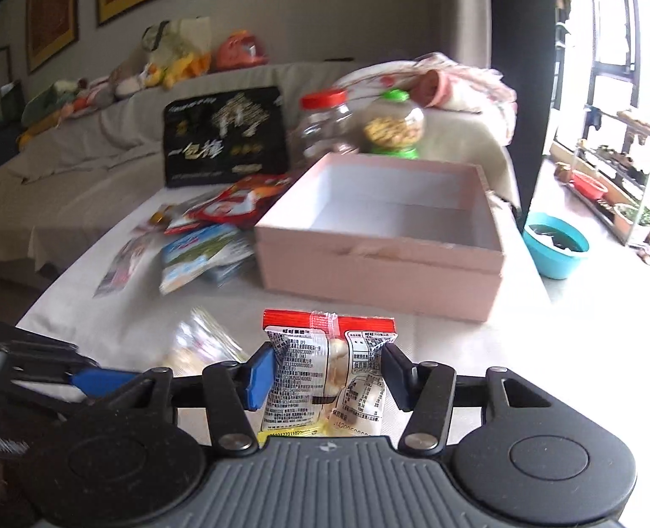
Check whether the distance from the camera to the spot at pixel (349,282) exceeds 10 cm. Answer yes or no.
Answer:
Yes.
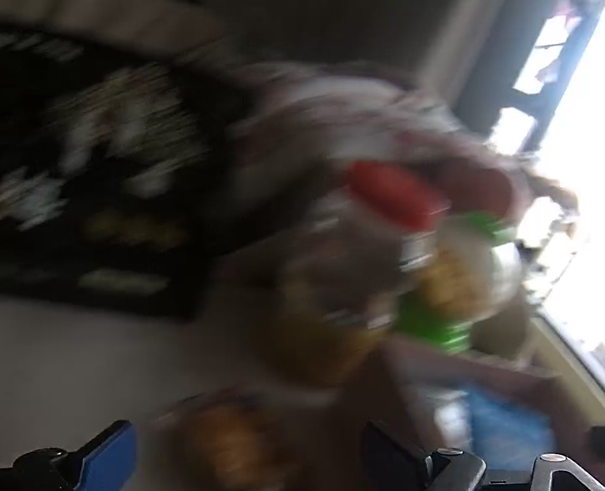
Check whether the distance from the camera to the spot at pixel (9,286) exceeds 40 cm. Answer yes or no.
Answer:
No.
